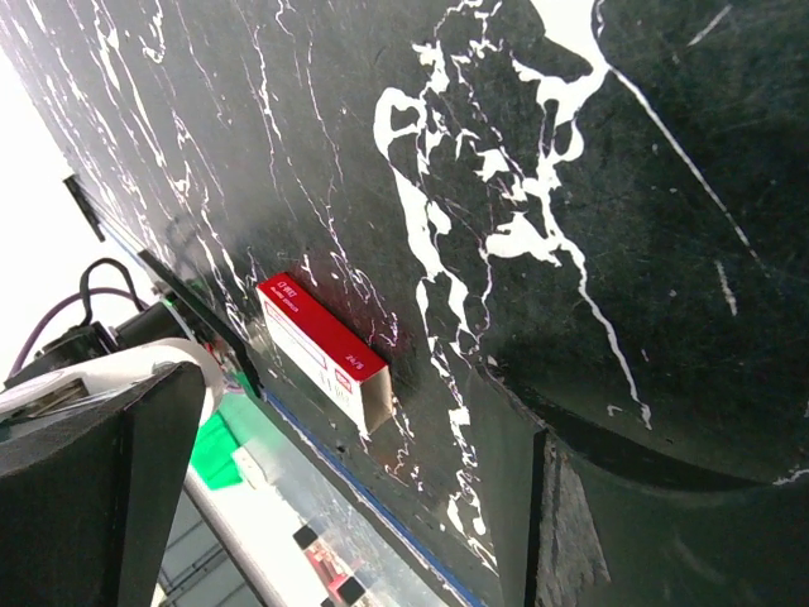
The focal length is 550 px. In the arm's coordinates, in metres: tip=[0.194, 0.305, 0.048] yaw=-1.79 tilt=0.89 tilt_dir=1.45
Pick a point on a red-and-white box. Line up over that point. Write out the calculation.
Red-and-white box: at (312, 338)
Spot straight below the gripper: (421, 309)
Error right in the picture ≈ -0.039 m
Error up in the picture ≈ -0.048 m
Picture right, in the arm's axes = (cos(yaw), sin(yaw)) = (cos(-1.79), sin(-1.79)) = (-0.217, -0.976)
Picture up, in the arm's axes = (-sin(yaw), cos(yaw)) = (0.976, -0.217)
Move = error right * picture right + error up * picture up = -0.039 * (-0.217, -0.976) + (-0.048) * (0.976, -0.217) = (-0.038, 0.048) m
New position = tip + move = (0.194, 0.305) + (-0.038, 0.048) = (0.156, 0.353) m
Length of the move = sqrt((-0.038)^2 + 0.048^2) = 0.061 m
Lined up already (within 0.02 m)? 0.061 >= 0.02, so no
